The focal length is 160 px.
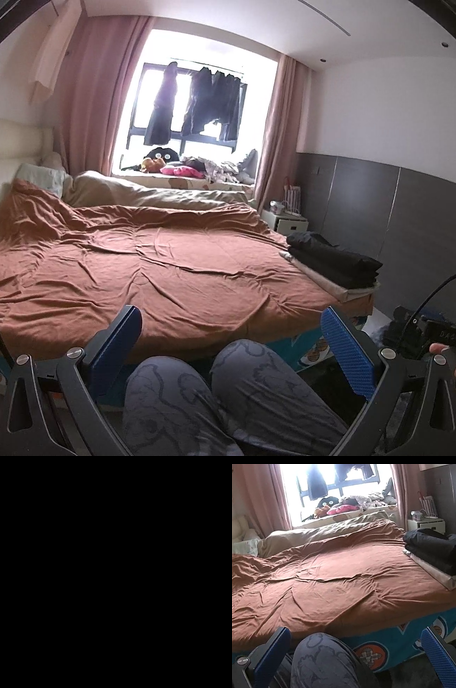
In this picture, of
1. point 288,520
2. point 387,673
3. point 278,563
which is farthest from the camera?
point 288,520

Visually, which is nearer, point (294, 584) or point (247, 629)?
point (247, 629)

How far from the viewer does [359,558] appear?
72.3 cm

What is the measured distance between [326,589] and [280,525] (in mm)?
1180

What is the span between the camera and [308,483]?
1497 millimetres

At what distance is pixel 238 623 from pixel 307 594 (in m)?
0.283

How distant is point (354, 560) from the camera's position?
0.719 metres

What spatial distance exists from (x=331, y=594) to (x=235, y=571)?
26.39 inches

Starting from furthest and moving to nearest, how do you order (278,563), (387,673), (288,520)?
(288,520) → (278,563) → (387,673)

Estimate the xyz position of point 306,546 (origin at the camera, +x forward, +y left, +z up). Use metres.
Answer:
(0.928, 0.226, 0.181)

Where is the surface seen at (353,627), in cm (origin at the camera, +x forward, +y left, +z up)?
(41.3, -2.4, -14.1)

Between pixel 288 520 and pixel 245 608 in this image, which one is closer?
pixel 245 608

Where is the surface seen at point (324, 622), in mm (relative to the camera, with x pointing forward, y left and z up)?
(398, 54, -121)

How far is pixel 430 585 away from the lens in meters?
0.441

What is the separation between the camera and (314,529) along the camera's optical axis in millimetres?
1103

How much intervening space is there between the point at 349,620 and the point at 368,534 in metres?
0.649

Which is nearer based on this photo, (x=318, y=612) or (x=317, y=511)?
(x=318, y=612)

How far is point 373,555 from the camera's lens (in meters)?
0.735

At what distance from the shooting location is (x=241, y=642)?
391 mm

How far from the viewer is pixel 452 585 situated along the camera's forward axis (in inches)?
15.76

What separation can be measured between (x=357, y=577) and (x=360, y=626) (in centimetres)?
20.3

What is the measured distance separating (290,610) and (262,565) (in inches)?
20.57

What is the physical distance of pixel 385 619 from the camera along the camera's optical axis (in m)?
0.410
